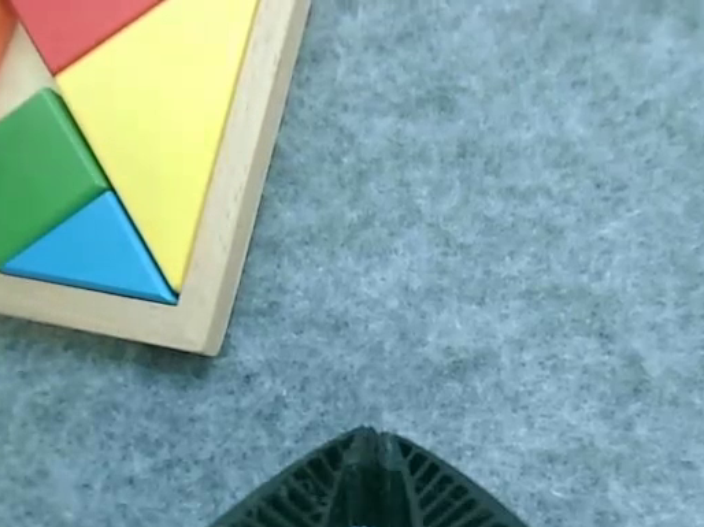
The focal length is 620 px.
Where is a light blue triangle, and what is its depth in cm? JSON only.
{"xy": [95, 252], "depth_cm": 14.8}
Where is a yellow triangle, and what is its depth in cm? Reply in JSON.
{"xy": [149, 95], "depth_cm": 15.3}
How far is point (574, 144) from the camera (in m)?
0.146
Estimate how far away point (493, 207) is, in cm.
14.6
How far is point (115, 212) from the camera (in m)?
0.149
